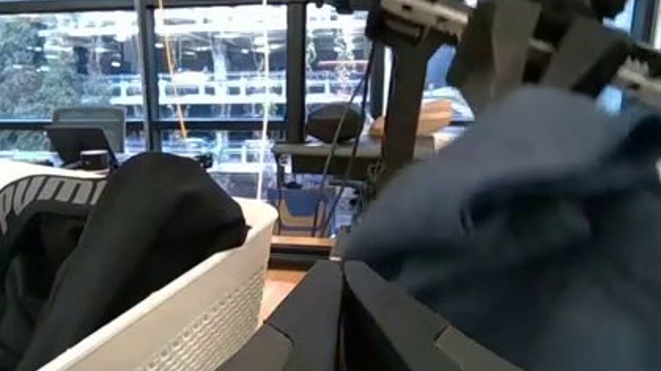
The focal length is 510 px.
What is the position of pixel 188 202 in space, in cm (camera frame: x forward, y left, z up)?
(17.5, 5.0, -0.6)

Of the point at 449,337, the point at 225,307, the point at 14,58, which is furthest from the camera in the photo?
the point at 14,58

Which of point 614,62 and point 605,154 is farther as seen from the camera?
point 614,62

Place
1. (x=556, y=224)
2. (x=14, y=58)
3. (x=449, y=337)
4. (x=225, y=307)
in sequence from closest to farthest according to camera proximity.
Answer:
(x=449, y=337)
(x=556, y=224)
(x=225, y=307)
(x=14, y=58)

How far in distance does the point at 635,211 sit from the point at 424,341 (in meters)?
0.12

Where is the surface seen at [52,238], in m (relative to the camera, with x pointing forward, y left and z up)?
(0.228, 0.132, -0.025)

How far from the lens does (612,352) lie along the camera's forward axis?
0.14 meters

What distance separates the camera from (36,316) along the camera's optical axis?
0.727ft

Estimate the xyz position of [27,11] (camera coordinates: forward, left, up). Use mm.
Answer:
(3137, 1971, 1132)

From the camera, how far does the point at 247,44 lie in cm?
322.8

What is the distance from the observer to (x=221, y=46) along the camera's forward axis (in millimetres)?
3228

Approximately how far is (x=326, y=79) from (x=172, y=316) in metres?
3.16

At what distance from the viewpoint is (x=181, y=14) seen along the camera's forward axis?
125.31 inches

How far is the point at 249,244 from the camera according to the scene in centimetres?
23.0

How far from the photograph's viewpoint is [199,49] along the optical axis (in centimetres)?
323.1

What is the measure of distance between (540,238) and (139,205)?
0.412ft

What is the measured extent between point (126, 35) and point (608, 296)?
3500 millimetres

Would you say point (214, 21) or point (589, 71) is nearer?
point (589, 71)

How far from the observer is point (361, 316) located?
0.272ft

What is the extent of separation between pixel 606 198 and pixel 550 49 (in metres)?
0.14

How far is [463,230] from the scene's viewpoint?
13.5cm

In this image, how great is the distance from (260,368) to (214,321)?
0.520 ft

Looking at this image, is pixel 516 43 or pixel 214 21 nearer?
pixel 516 43
